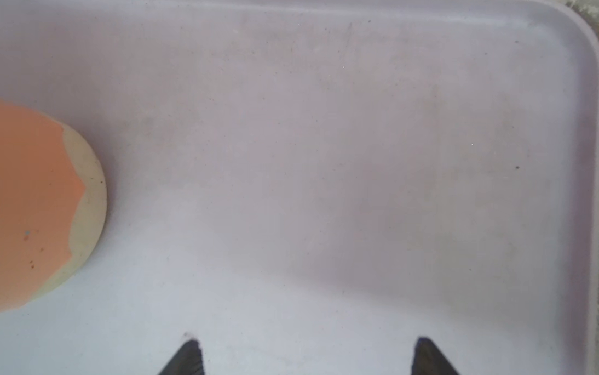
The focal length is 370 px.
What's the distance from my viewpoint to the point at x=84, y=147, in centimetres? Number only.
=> 18.2
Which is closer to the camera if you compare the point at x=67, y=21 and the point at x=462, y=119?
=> point at x=462, y=119
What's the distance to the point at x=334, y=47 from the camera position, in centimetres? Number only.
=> 18.1
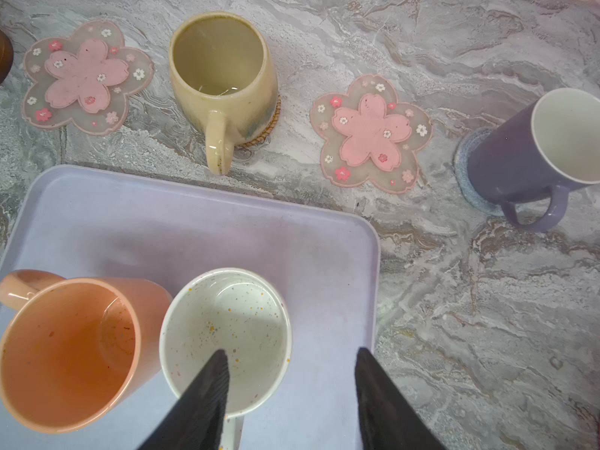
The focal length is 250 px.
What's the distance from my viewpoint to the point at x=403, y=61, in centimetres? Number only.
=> 34.8
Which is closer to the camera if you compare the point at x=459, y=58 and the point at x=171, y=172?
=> point at x=171, y=172
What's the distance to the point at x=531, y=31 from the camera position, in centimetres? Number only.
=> 37.8
